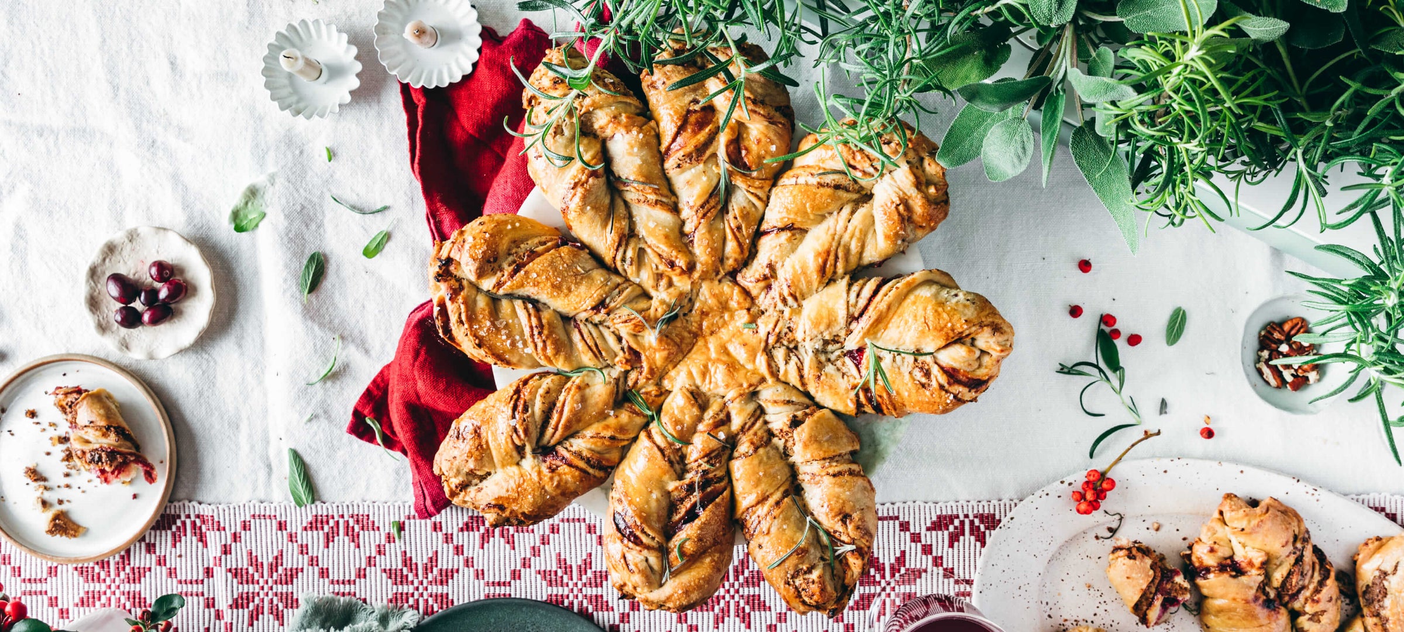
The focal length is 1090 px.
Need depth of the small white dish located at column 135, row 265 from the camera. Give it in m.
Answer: Roughly 0.671 meters
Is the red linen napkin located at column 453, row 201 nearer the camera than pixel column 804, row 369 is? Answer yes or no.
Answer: No
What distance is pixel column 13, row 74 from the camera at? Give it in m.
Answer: Roughly 0.684 meters
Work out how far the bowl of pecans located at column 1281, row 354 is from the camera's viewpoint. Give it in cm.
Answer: Roughly 62.8 centimeters
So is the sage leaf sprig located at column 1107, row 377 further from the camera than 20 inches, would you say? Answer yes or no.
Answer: Yes
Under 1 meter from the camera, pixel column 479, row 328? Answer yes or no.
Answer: Yes
